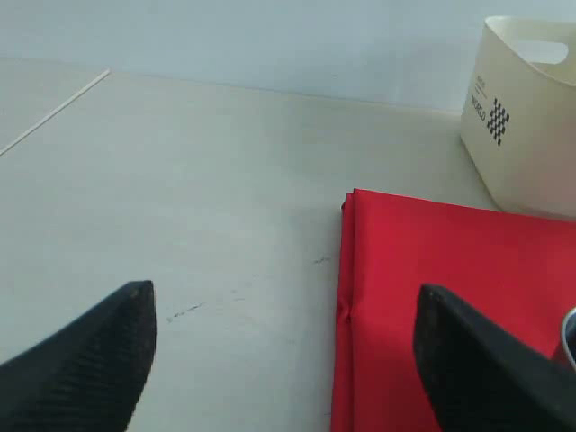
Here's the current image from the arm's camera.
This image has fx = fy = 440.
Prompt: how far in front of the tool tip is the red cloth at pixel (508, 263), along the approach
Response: about 21.8 cm

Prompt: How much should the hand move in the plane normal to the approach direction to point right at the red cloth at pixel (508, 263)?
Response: right by 17.8 cm; down by 10.5 cm

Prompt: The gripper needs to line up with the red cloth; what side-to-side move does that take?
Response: right by 17.8 cm

